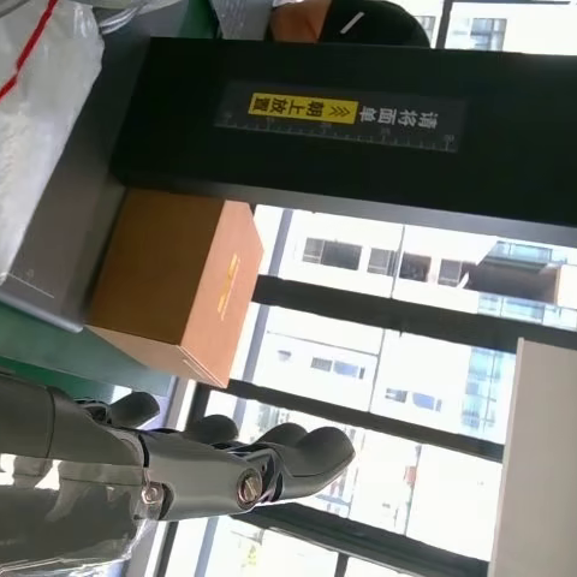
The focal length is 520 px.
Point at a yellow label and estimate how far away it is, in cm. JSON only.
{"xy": [268, 105], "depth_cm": 45.0}
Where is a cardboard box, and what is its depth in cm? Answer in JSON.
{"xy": [177, 281], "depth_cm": 50.2}
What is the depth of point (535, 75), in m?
0.401
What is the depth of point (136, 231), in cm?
51.1
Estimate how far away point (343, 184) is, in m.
0.420
